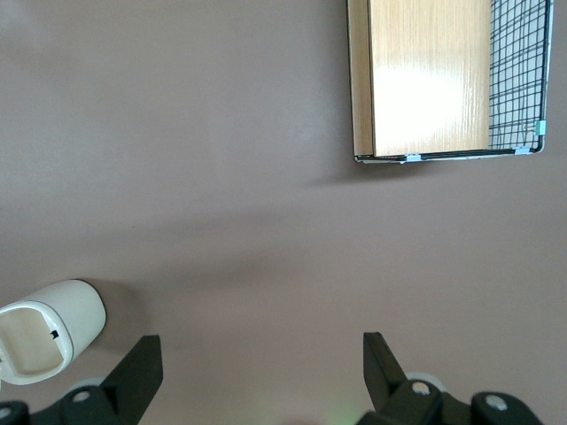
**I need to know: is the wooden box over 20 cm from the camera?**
Yes.

